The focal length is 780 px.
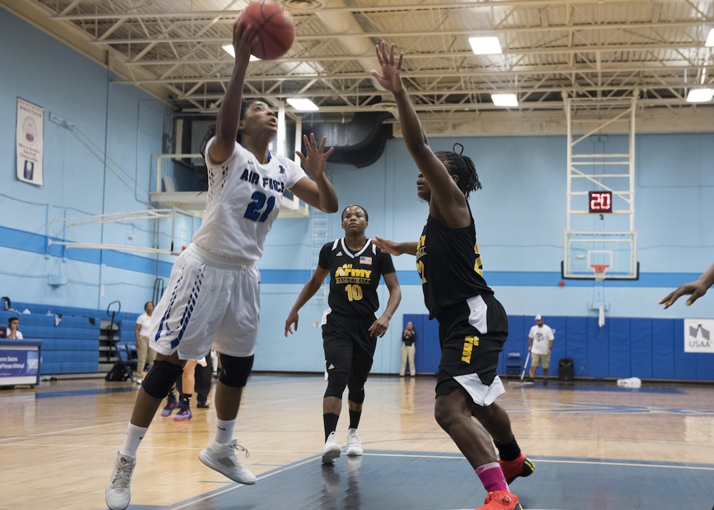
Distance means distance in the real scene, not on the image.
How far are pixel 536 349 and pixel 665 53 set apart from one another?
317 inches

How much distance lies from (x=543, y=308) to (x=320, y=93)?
8909 mm

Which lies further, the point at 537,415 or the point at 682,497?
the point at 537,415

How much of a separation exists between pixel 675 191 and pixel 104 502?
21.4m

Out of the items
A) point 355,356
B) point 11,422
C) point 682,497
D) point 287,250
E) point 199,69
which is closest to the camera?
point 682,497

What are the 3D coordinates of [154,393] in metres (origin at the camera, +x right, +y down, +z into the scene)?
(-1.01, 0.69, 3.89)

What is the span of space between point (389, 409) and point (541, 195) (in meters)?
13.9

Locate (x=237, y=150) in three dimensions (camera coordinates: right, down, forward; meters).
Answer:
(-0.61, -0.54, 4.02)

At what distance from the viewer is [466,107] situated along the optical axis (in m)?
22.0

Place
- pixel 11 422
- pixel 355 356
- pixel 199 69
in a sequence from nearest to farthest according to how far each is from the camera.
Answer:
pixel 355 356 → pixel 11 422 → pixel 199 69

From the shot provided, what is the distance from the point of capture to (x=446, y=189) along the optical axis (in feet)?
12.5

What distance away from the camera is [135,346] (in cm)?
1912

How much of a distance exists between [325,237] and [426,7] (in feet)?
33.6

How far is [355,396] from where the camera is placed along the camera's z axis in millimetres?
6092

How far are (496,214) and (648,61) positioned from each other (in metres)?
6.55

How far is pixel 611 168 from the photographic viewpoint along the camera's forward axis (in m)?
22.7

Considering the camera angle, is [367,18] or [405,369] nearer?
[367,18]

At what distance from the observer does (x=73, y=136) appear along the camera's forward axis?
59.5 feet

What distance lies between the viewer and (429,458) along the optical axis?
19.1ft

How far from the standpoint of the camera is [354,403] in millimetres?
6119

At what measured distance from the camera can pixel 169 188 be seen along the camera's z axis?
21.7m

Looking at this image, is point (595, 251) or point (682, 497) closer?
point (682, 497)

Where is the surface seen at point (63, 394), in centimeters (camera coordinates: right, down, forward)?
(-478, 227, 1274)
